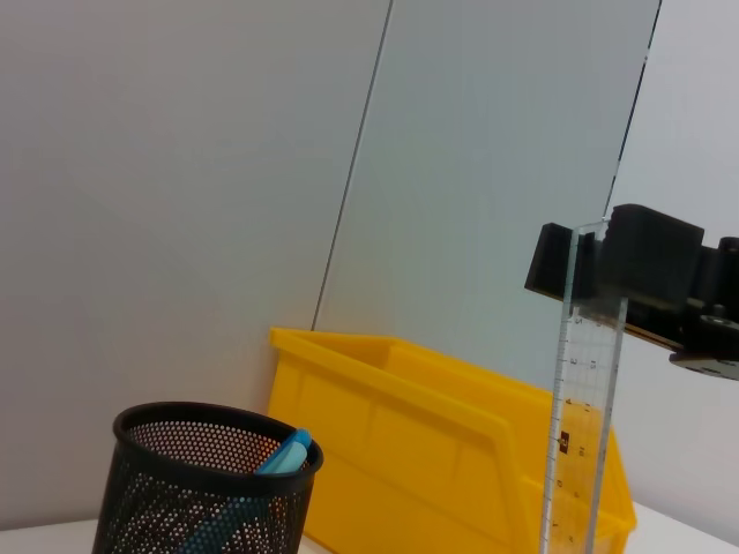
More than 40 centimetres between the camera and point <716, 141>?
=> Yes
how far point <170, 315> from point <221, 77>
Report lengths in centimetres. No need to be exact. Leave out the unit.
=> 14
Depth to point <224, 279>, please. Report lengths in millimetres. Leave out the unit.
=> 443
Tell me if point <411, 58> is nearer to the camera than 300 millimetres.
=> No
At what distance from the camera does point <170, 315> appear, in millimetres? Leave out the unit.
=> 420
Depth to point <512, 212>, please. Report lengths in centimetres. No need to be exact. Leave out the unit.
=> 66
